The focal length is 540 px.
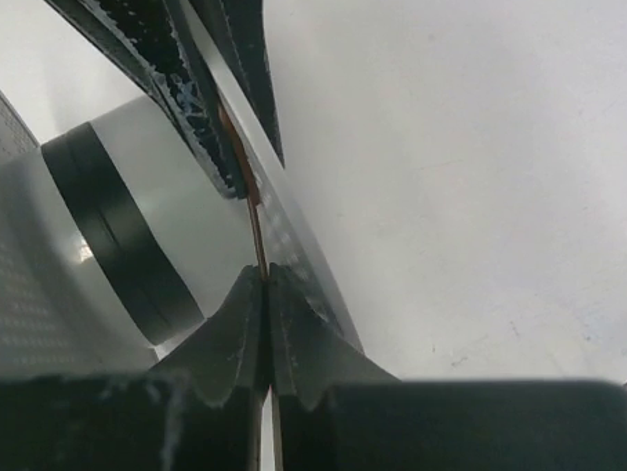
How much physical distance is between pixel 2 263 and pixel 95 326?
1.49 inches

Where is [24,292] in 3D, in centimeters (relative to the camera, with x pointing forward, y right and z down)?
(12.9, -7.2, 1.4)

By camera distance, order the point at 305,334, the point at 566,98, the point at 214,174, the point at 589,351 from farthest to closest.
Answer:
the point at 566,98 > the point at 589,351 > the point at 214,174 > the point at 305,334

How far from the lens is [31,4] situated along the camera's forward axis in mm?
312

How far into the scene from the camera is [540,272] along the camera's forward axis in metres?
0.295

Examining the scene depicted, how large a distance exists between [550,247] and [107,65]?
270 mm

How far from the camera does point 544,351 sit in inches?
11.31

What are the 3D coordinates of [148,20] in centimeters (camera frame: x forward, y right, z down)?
(8.8, -2.8, -3.7)

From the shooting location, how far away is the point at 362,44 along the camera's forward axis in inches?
12.39

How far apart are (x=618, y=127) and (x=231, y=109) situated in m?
0.280

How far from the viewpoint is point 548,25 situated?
32.1cm

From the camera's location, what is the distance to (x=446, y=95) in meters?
0.311

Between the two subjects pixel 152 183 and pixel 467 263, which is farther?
pixel 467 263

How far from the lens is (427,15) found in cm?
31.9

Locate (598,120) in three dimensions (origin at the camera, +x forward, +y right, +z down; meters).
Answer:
(0.311, 0.159, -0.065)

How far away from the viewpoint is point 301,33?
0.315 meters

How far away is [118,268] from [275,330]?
0.076 m

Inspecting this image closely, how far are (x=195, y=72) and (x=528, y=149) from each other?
25.2 centimetres

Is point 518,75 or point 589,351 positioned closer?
point 589,351

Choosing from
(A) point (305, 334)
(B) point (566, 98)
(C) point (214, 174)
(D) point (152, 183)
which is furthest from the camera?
(B) point (566, 98)

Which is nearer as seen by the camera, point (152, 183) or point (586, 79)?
point (152, 183)

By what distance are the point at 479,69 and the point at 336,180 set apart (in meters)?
0.107

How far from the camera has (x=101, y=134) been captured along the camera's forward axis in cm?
15.9
